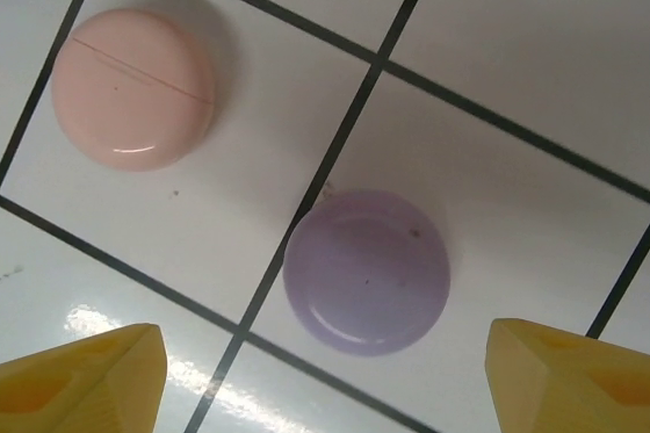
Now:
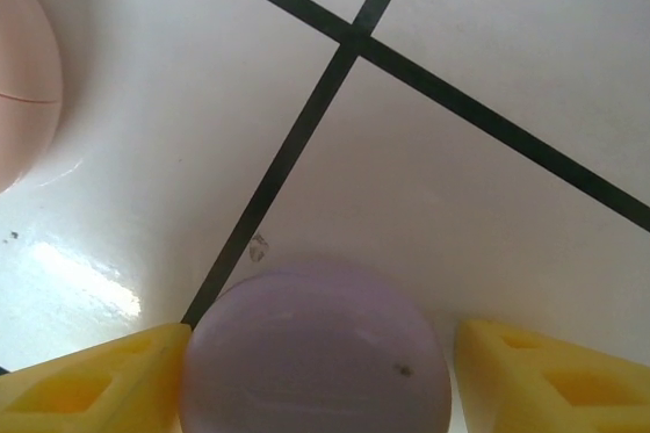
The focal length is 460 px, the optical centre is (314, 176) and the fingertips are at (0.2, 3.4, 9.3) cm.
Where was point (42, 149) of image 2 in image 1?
[201, 132]
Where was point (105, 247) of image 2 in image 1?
[232, 194]
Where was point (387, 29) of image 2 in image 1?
[397, 55]
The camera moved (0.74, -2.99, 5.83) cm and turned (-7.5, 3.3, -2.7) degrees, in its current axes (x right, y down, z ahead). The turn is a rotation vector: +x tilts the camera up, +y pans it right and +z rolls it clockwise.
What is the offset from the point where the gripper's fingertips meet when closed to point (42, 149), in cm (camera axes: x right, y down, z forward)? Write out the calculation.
In image 1: (201, 132)
Lens distortion: small
With the camera's turn undone = (201, 132) rotated by (7.5, -3.3, 2.7) degrees = (173, 63)
Disparity in x = 173 - 42 = 131 px
Pixels from centre = 173 - 314 = -141 px
Depth = (focal length * move right - pixels from centre * move ahead) / disparity = (460 * 0.74 - (-141) * 5.83) / 131 = (340.4 - (-822.03)) / 131 = 1162.43 / 131 = 8.9 cm
Right of the camera = (x - centre x) * depth / focal length = (42 - 314) * 8.9 / 460 = -5.3 cm
Down from the camera = (y - centre y) * depth / focal length = (149 - 176) * 8.9 / 460 = -0.5 cm
Offset = (right, down, depth) - fingertips = (-5.3, -0.5, 8.9) - (0.2, 3.4, 9.3) = (-5.5, -3.9, -0.4) cm
Would the fingertips close on that exact spot? no
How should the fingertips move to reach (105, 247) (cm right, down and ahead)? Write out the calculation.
In image 1: (232, 194)
Lens distortion: small
With the camera's turn undone = (232, 194) rotated by (7.5, -3.3, 2.7) degrees = (205, 129)
Disparity in y = 129 - 247 = -118 px
Pixels from centre = 129 - 176 = -47 px
Depth = (focal length * move down - pixels from centre * move ahead) / disparity = (460 * (-2.99) - (-47) * 5.83) / (-118) = (-1375.4 - (-274.01)) / (-118) = -1101.39 / (-118) = 9.3 cm
Right of the camera = (x - centre x) * depth / focal length = (105 - 314) * 9.3 / 460 = -4.2 cm
Down from the camera = (y - centre y) * depth / focal length = (247 - 176) * 9.3 / 460 = 1.4 cm
Offset = (right, down, depth) - fingertips = (-4.2, 1.4, 9.3) - (0.2, 3.4, 9.3) = (-4.4, -2.0, 0.0) cm
Would the fingertips close on that exact spot? no
